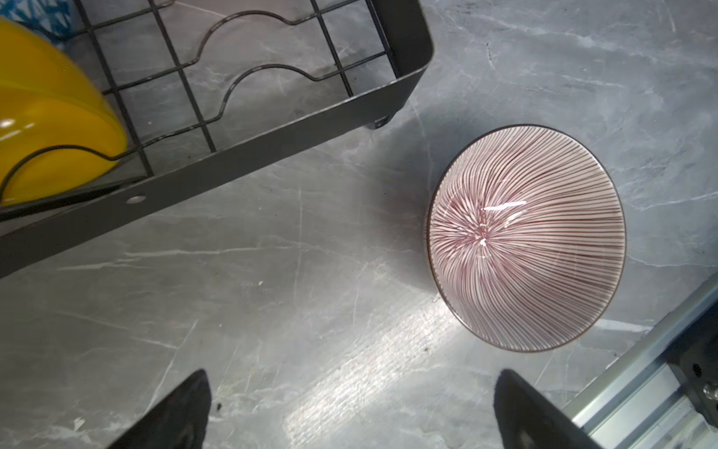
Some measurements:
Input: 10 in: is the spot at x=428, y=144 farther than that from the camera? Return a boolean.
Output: false
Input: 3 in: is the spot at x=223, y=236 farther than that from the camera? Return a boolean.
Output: true
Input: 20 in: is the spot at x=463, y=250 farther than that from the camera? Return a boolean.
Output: false
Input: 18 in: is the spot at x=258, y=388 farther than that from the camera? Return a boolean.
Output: false
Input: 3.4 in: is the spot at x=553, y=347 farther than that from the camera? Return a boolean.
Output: true
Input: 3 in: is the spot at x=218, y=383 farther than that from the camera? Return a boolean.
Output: true
